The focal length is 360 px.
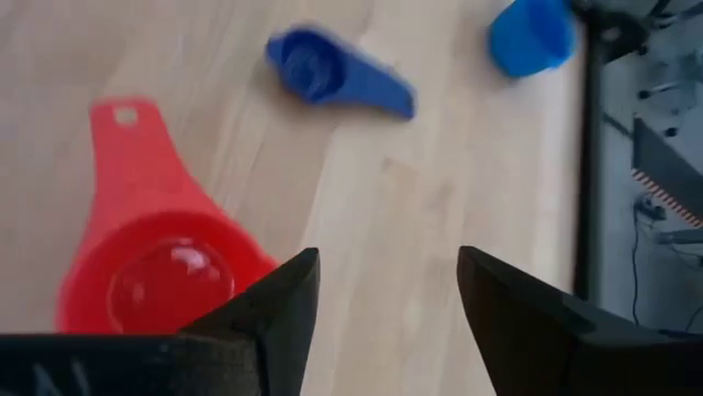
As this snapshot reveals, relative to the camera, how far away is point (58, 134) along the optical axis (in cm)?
17.7

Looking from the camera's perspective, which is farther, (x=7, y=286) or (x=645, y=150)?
(x=645, y=150)

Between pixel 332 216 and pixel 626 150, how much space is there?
9.119 ft

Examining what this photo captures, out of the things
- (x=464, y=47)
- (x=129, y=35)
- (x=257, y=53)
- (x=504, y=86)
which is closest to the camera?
(x=129, y=35)

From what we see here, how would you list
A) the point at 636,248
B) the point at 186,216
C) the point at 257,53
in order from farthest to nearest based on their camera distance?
the point at 636,248 → the point at 257,53 → the point at 186,216

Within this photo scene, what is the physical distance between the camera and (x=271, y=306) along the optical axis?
67 millimetres

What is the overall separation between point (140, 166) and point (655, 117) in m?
3.432

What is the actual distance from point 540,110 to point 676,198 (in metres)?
2.954

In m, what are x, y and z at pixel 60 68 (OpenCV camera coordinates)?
(-0.152, -0.068, 0.182)

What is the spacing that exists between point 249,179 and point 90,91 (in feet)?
0.309

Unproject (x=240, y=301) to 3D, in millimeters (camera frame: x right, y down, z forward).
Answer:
(-22, 20, 69)

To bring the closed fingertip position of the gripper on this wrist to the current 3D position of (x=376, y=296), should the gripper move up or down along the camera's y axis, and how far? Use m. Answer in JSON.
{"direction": "down", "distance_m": 0.051}

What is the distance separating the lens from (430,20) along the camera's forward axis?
12.59 inches

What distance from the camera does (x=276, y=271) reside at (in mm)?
85

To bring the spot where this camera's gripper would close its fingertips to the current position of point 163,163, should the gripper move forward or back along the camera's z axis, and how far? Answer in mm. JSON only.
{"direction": "forward", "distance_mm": 44}

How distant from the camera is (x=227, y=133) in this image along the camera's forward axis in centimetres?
21.8

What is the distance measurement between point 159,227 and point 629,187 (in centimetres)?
282.1

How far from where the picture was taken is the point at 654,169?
2468 millimetres

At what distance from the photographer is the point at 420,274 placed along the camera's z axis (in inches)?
10.82

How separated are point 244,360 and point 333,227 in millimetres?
193

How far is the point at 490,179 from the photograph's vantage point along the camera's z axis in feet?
1.080

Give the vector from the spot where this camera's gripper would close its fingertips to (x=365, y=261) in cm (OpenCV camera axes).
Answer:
(-0.2, 2.6, 14.4)

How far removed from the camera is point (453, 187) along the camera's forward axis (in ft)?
0.999

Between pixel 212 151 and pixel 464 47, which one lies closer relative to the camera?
pixel 212 151

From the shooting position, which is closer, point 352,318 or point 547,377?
point 547,377

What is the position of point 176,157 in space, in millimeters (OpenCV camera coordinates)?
(-79, -18, 157)

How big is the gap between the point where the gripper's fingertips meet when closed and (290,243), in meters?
0.130
